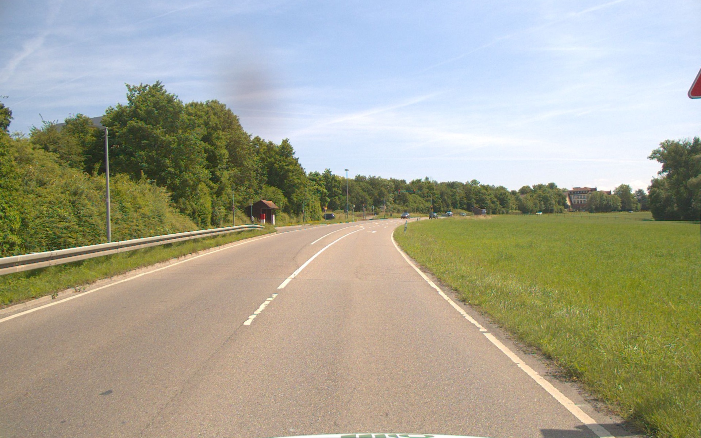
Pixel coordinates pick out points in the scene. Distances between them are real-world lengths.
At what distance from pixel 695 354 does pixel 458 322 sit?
11.4 feet

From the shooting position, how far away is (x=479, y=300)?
10.4 metres

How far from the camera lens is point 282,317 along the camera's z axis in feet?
28.7

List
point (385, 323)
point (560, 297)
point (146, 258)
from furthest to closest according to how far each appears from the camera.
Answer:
point (146, 258)
point (560, 297)
point (385, 323)

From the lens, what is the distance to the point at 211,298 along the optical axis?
10668 millimetres

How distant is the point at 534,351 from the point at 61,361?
202 inches

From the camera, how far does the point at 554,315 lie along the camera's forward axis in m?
8.22

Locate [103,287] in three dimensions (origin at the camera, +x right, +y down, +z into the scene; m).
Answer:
(-5.39, 1.47, 12.58)

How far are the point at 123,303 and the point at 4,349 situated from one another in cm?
353

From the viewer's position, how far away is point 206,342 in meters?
6.98

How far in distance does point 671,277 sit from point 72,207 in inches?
820

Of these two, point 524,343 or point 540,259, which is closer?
point 524,343

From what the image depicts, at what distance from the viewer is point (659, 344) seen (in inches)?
239

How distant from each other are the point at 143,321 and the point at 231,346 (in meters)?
2.33

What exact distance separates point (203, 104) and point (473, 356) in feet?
220

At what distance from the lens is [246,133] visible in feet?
226

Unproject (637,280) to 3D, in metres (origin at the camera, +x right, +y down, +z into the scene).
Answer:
(5.90, 1.31, 12.38)

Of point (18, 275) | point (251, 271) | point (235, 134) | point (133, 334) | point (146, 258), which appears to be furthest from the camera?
point (235, 134)

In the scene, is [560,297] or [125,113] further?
[125,113]

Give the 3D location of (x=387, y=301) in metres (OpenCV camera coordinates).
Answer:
(0.56, 1.48, 10.66)

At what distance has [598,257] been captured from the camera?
755 inches

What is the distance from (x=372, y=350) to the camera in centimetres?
669

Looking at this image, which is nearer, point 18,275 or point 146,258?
point 18,275
